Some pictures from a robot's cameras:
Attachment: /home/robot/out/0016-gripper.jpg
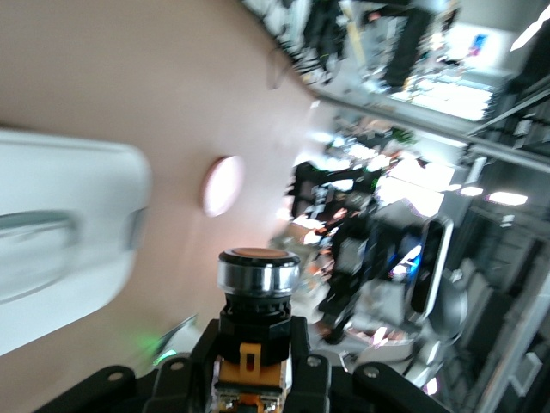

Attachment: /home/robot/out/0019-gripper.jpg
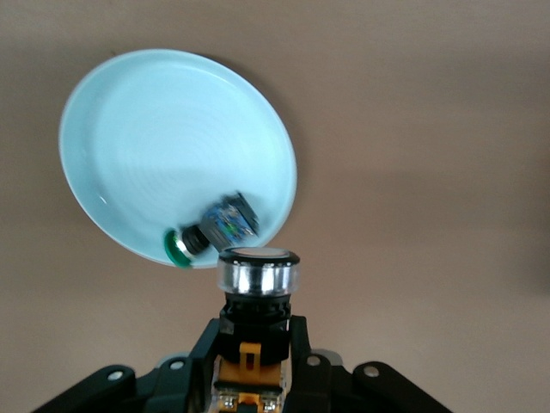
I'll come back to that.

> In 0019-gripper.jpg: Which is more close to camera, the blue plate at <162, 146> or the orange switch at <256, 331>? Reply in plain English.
When the blue plate at <162, 146> and the orange switch at <256, 331> are compared by distance to the camera, the closer is the orange switch.
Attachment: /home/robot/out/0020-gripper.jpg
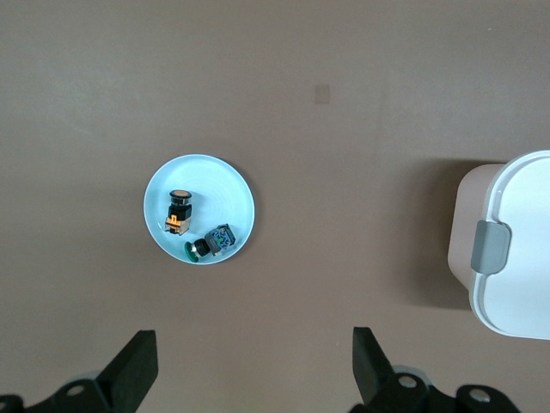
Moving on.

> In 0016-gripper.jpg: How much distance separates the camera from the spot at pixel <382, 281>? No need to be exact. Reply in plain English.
The distance from the camera to the spot at pixel <382, 281> is 15 inches.
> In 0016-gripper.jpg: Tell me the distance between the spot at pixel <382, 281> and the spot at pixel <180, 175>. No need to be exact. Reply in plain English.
The direct distance between the spot at pixel <382, 281> and the spot at pixel <180, 175> works out to 22 inches.
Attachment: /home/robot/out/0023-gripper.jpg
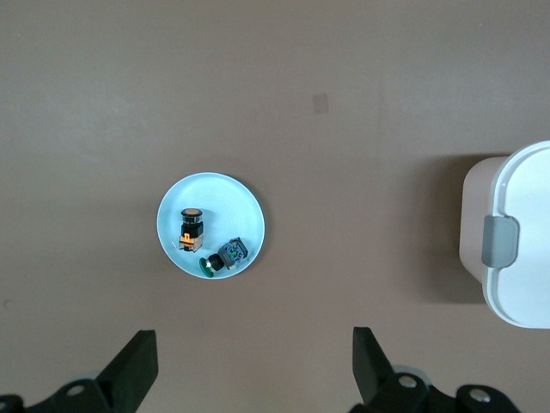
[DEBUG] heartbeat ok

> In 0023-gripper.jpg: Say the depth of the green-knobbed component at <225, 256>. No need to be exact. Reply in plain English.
Relative to the camera, the green-knobbed component at <225, 256> sits at a depth of 22 inches.
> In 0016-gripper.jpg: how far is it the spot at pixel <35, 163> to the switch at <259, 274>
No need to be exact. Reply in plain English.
A string stretched from the spot at pixel <35, 163> to the switch at <259, 274> would measure 12 inches.
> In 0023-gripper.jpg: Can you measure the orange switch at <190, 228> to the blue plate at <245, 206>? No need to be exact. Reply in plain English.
Measured point to point, the orange switch at <190, 228> and the blue plate at <245, 206> are 4 inches apart.
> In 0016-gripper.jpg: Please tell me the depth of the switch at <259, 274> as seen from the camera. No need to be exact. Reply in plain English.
The switch at <259, 274> is at a depth of 5 inches.
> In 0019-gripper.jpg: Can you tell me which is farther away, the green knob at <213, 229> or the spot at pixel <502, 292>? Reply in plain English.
Of the green knob at <213, 229> and the spot at pixel <502, 292>, the camera is farther from the spot at pixel <502, 292>.
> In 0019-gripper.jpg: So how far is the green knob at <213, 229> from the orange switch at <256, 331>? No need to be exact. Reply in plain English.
The green knob at <213, 229> and the orange switch at <256, 331> are 6 inches apart.
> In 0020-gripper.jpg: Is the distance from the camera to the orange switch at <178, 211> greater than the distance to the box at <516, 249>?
yes
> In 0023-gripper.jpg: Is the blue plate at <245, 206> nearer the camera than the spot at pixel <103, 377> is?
no
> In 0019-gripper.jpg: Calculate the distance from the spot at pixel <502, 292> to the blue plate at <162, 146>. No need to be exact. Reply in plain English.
The distance from the spot at pixel <502, 292> to the blue plate at <162, 146> is 15 inches.
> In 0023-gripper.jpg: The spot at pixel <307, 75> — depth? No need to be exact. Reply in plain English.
The distance between the lens and the spot at pixel <307, 75> is 21 inches.
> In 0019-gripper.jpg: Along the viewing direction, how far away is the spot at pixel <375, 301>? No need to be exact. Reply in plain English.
From where the picture was taken, the spot at pixel <375, 301> is about 14 inches away.
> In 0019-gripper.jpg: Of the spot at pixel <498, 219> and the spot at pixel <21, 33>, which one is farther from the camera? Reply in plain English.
Of the spot at pixel <21, 33> and the spot at pixel <498, 219>, the more distant from the viewpoint is the spot at pixel <498, 219>.
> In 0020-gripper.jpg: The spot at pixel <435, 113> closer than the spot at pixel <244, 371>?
yes
